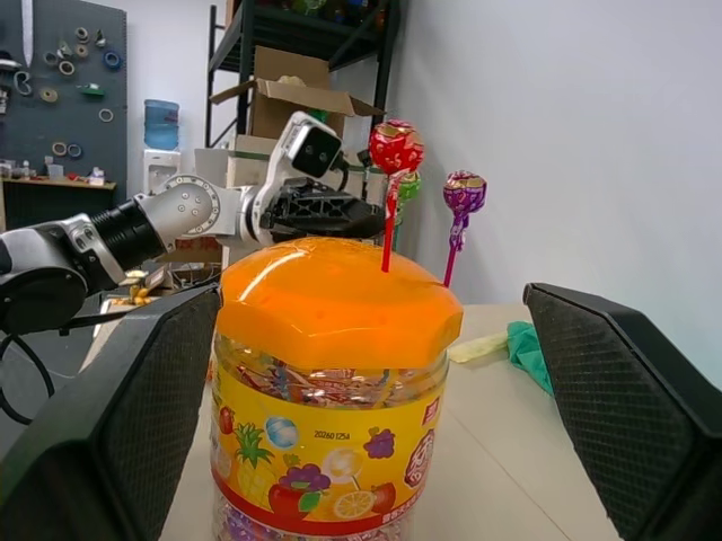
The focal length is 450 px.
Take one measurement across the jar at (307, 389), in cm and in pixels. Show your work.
Physical size ≈ 13.5 cm
Edges: (212, 388), (442, 392)
Apparent size = sqrt((442 - 212)^2 + (392 - 388)^2) = 230 px
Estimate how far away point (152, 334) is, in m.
0.071
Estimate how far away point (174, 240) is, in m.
0.409
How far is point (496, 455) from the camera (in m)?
0.435
